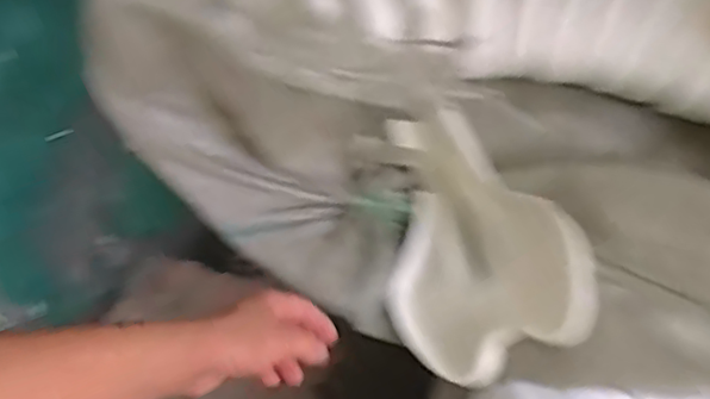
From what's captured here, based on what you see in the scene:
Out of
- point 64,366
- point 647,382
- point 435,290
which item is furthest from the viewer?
point 435,290

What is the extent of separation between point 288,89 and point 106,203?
0.978 meters

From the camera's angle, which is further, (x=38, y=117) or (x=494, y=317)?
(x=38, y=117)

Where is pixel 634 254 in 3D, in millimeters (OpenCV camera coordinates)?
(214, 42, 582)

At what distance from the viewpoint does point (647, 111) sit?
71.1 centimetres

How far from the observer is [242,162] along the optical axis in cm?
62.6

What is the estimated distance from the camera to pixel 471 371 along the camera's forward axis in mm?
584

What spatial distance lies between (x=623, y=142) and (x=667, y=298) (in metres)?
0.197

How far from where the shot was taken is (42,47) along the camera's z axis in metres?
1.449

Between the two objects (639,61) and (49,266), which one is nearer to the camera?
(639,61)

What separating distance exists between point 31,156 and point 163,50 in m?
1.052

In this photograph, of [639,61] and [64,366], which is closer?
[64,366]

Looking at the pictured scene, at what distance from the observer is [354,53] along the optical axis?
490 mm

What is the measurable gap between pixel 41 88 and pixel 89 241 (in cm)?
31.5

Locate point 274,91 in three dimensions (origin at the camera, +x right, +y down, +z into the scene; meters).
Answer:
(-0.054, -0.073, 0.510)

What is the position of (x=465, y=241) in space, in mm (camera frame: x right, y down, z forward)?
(88, 33, 603)

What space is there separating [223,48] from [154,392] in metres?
0.222

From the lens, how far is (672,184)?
0.609 metres

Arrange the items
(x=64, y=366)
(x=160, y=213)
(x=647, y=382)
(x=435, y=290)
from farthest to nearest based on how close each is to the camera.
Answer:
(x=160, y=213), (x=435, y=290), (x=647, y=382), (x=64, y=366)

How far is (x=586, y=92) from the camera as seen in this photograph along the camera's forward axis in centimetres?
70.8

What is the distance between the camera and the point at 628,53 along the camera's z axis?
62.4cm

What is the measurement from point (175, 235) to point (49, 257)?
25.0 centimetres

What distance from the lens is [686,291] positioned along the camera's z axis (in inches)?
22.40
